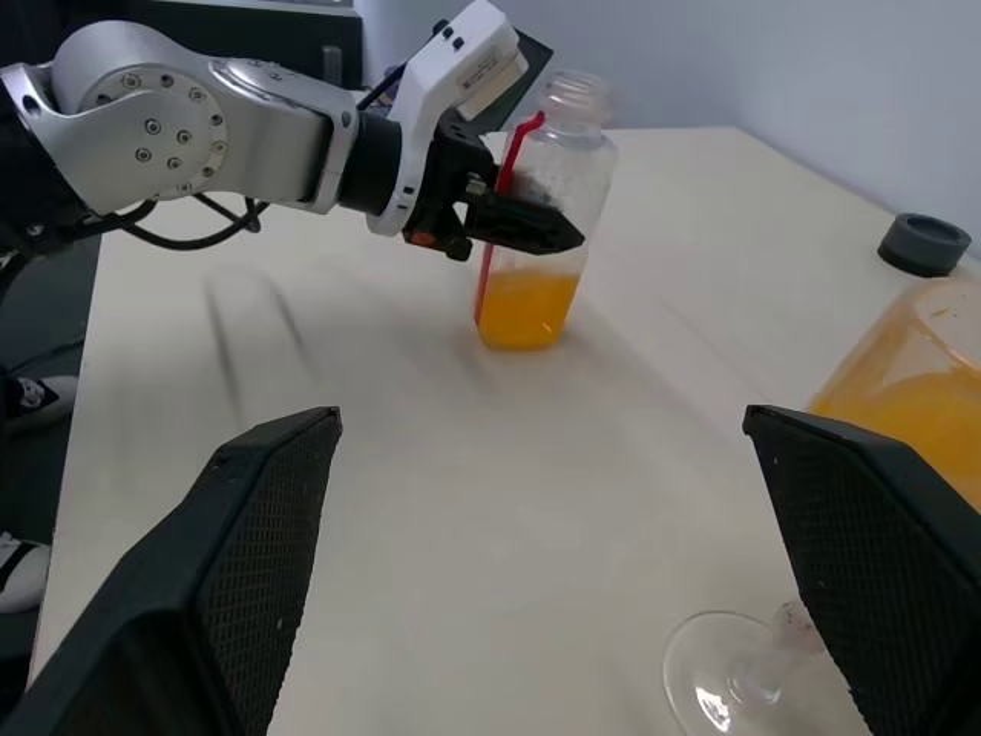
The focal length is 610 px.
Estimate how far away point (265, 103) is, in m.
0.267
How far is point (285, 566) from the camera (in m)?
0.077
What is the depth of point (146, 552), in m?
0.060
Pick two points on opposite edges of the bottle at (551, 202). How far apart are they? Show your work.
Actual size ≈ 16.6 cm
Opposite edges: (510, 349), (587, 74)
Apparent size = sqrt((587 - 510)^2 + (349 - 74)^2) = 286 px
